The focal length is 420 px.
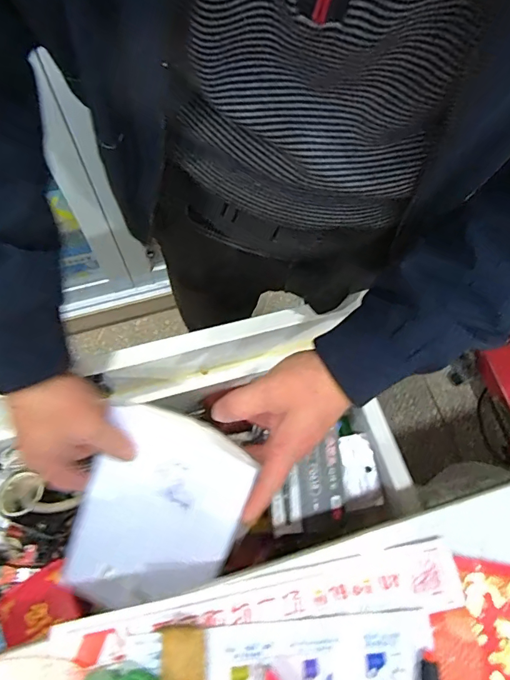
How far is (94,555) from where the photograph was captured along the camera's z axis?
1.314ft

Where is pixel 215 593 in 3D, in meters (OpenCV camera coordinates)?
(-0.028, 0.180, 0.299)

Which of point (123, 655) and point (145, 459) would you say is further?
point (145, 459)

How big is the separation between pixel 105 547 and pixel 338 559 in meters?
0.222

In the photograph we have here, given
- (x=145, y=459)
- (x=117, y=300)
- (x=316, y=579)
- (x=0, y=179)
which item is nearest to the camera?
(x=0, y=179)

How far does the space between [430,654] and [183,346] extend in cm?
31.1

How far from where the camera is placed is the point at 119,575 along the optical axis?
1.298 ft

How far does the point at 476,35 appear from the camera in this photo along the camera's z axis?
0.173 meters

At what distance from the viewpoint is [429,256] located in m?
0.286

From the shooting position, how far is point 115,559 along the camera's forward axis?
395 mm

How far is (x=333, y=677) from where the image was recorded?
0.920ft

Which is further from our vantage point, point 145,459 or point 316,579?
point 145,459

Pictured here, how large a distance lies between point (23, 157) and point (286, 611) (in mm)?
364

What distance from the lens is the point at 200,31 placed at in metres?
0.192

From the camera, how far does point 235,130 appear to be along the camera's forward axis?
0.844ft

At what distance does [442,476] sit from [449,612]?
0.720 m

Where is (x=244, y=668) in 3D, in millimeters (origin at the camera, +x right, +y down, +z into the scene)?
(-7, 218, 280)

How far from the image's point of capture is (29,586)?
0.419 m

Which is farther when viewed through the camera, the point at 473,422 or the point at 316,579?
the point at 473,422

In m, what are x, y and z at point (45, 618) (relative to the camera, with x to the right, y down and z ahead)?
(-0.197, 0.262, 0.397)

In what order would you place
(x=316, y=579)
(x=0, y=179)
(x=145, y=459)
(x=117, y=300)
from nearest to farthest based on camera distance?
(x=0, y=179)
(x=316, y=579)
(x=145, y=459)
(x=117, y=300)

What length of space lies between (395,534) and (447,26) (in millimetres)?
316

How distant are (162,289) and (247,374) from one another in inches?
31.72
